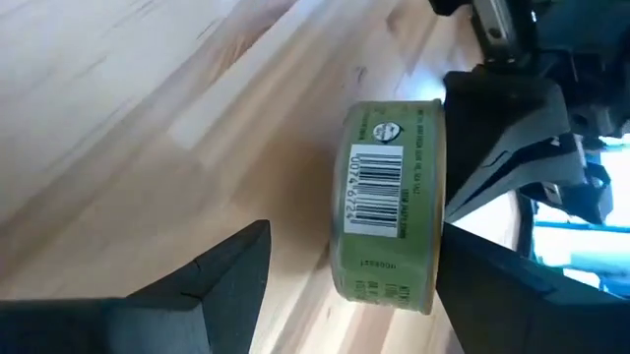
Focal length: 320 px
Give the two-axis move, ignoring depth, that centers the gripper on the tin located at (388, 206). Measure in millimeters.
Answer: right by 9 / up by 17
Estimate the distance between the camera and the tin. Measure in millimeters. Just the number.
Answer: 90
